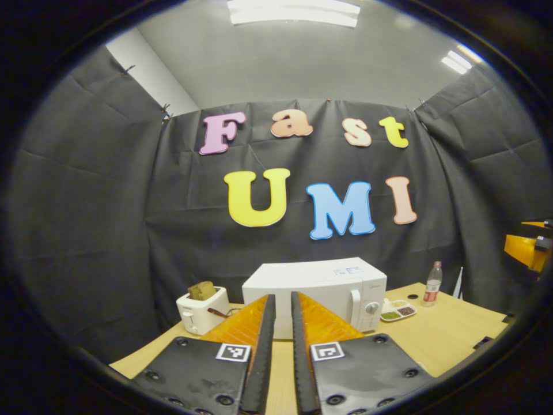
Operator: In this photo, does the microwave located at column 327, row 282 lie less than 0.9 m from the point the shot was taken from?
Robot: yes
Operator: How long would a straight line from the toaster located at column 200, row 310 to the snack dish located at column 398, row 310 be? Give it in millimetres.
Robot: 801 mm
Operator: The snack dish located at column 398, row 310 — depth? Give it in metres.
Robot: 0.549 m
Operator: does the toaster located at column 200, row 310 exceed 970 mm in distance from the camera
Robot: no
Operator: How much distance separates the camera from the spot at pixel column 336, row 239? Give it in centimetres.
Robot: 95.3 cm
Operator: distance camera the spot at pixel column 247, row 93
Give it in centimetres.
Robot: 224.2 cm
